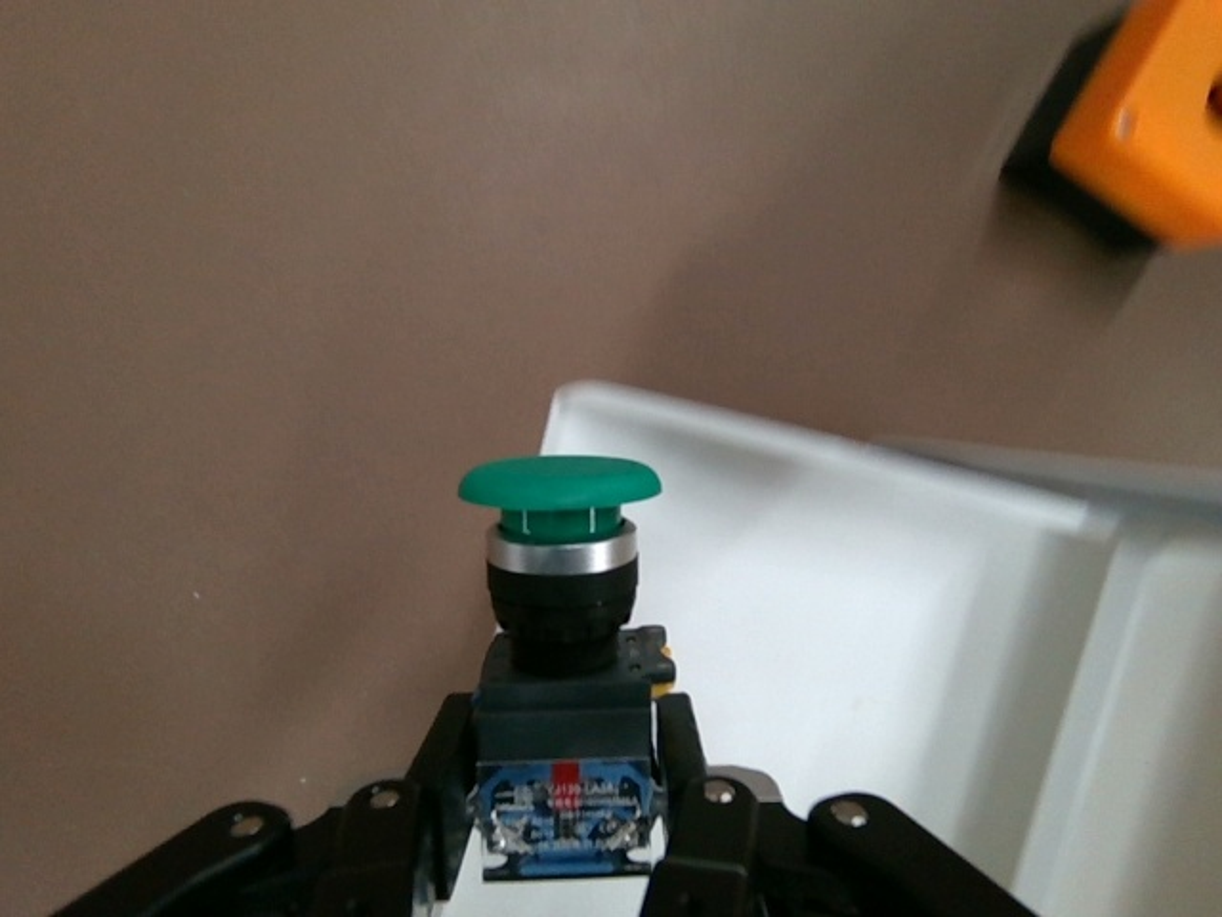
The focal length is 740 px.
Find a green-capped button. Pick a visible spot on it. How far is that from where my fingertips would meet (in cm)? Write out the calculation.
Where the fingertips would meet: pixel (566, 730), depth ≈ 16.4 cm
Green-capped button: pixel (554, 497), depth ≈ 13.0 cm
Ahead = object depth − fingertip depth = 13.0 − 16.4 = -3.4 cm
Right of the fingertips ≈ 0.0 cm
Down from the fingertips ≈ -5.3 cm
Straight-line distance = √(ahead² + right² + down²) = √((-3.4)² + 0.0² + (-5.3)²) = 6.3 cm
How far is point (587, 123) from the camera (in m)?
0.304
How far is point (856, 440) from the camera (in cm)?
33.6
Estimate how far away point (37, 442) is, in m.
0.291
